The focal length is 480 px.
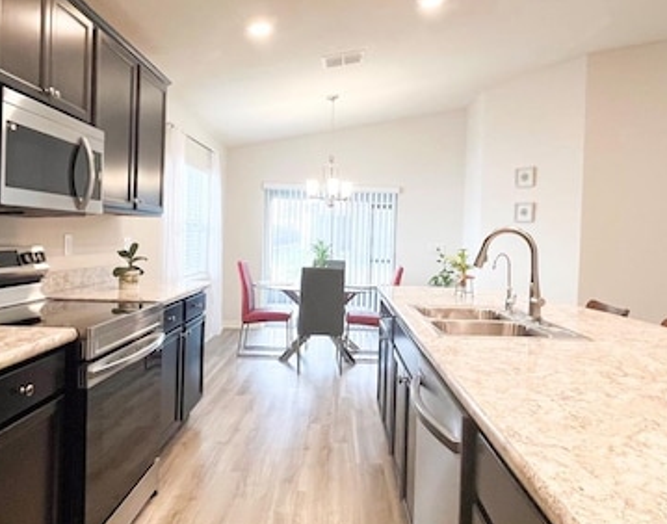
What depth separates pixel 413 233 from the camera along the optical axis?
6689mm

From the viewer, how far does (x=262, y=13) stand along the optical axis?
9.17 feet

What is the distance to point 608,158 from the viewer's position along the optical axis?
4.77 meters

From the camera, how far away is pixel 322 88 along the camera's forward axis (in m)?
4.61

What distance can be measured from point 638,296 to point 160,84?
4.79 m

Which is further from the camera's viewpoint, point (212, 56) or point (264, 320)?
point (264, 320)

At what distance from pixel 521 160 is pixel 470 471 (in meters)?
4.87

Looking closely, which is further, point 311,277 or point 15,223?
point 311,277

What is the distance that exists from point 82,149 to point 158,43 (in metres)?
1.32

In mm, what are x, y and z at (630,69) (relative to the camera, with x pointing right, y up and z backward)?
(2988, 1950, -4740)

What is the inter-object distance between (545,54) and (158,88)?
12.3ft

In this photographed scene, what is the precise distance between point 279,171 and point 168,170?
8.55 feet

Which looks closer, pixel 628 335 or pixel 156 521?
pixel 628 335

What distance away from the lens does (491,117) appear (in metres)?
5.55

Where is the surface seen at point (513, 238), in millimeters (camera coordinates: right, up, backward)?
(2008, 280, -5333)

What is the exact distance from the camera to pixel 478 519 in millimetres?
1009

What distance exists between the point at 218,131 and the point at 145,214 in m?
3.01

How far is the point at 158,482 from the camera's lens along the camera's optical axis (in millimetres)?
2374

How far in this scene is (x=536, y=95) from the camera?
5181 millimetres

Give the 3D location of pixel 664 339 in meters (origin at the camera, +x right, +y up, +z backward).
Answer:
(1.15, -0.26, -1.68)

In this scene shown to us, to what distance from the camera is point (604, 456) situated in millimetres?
754

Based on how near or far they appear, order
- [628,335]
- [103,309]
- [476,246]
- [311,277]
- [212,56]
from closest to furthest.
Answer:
1. [628,335]
2. [103,309]
3. [212,56]
4. [311,277]
5. [476,246]

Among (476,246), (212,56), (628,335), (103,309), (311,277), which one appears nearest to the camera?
(628,335)
